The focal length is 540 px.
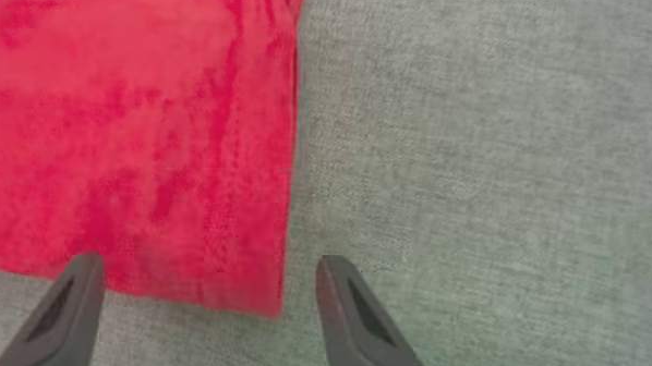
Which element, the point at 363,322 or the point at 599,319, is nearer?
the point at 363,322

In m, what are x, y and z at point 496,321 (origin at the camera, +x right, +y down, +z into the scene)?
(0.039, 0.033, 0.141)

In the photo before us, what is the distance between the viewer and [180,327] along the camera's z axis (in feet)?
0.438

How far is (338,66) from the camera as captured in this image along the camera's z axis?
15.4cm

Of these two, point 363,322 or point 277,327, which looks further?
point 277,327

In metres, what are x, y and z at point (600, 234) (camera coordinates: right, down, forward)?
(0.065, 0.012, 0.148)

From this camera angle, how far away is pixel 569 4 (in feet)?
0.544

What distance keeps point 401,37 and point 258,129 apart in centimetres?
5.1

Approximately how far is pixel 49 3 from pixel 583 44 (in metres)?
0.149

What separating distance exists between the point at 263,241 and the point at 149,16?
2.72 inches

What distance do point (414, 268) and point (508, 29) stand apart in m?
0.072

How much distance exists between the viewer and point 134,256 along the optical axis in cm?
12.8

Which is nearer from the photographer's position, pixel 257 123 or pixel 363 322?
pixel 363 322

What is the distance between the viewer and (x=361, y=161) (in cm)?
14.8

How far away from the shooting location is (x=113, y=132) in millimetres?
134

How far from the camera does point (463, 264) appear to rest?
0.144 m

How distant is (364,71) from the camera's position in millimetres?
154

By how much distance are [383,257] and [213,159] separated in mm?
49

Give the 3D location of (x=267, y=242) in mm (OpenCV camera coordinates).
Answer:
(-14, 14, 131)

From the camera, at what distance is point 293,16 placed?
0.501 ft

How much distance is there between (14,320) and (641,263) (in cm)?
15.7
